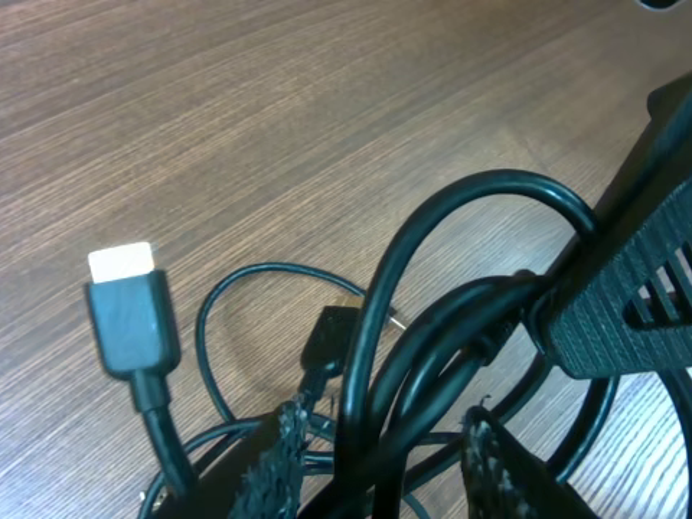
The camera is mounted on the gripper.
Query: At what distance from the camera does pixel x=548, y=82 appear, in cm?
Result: It's 41.8 cm away.
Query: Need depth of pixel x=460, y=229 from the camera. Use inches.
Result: About 14.0 in from the camera.
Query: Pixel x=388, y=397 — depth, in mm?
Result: It's roughly 89 mm from the lens.
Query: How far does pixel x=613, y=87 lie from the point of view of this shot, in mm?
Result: Its depth is about 430 mm.
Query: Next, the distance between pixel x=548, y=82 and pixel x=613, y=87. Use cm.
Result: About 7.2 cm, straight-line.
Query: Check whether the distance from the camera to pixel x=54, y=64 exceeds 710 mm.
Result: no
